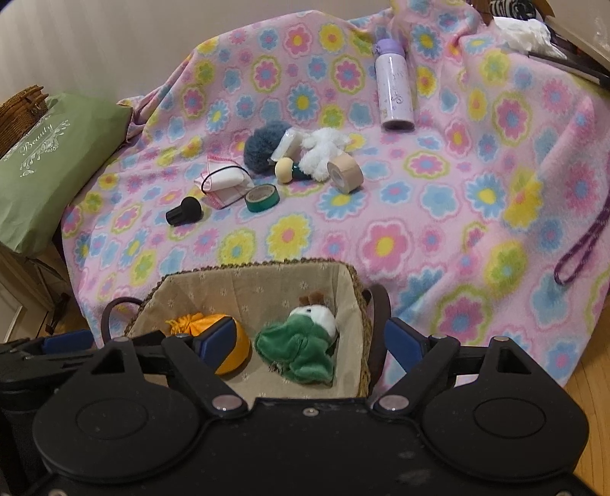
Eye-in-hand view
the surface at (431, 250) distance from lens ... 11.0 inches
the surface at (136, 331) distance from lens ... 9.9 inches
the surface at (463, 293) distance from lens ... 9.8 inches
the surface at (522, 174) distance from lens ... 9.3 inches
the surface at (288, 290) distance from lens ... 12.1 inches
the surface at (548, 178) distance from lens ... 7.0 inches
